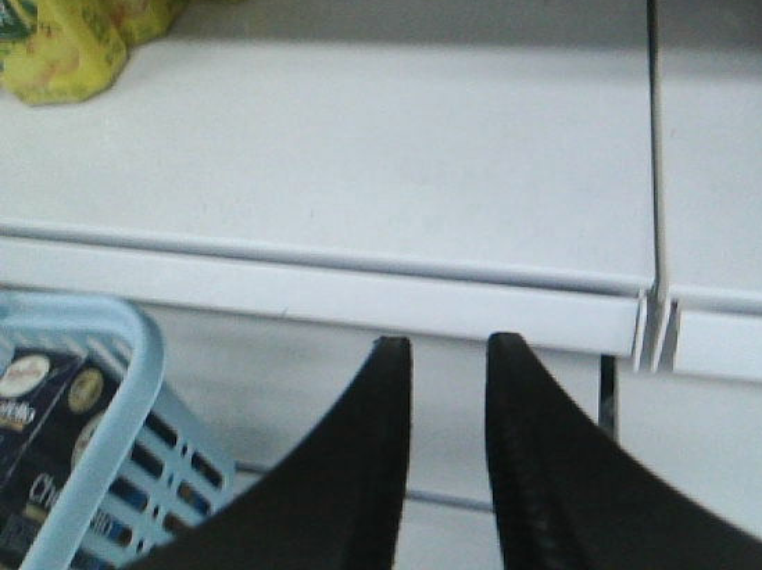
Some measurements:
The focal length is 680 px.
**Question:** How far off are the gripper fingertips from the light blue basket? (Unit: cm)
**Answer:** 30.2 cm.

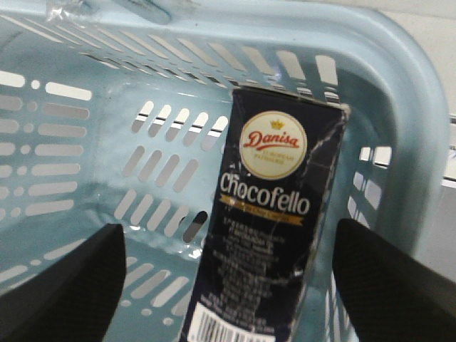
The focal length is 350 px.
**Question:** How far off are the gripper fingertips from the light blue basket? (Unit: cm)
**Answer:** 24.5 cm.

